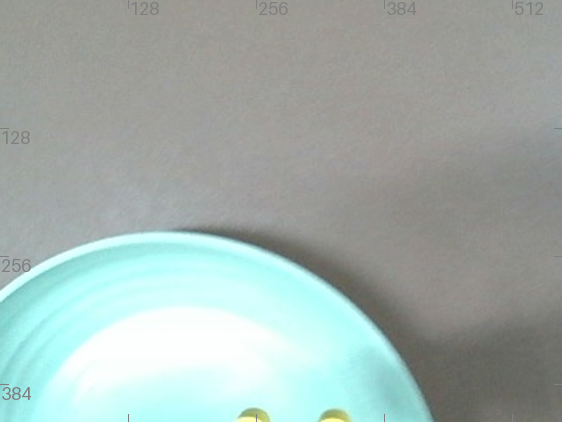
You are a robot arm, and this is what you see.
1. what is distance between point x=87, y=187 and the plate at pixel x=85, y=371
About 0.073 m.
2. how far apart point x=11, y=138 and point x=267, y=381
It comes to 0.142 m.
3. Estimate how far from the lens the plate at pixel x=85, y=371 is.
Roughly 0.248 m.
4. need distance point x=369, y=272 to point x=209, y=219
I'd say 0.066 m.
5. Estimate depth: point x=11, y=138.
0.261 m from the camera.
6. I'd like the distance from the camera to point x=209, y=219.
The depth is 0.248 m.
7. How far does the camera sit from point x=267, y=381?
I'd estimate 0.236 m.
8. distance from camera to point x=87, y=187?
0.256 m or so.
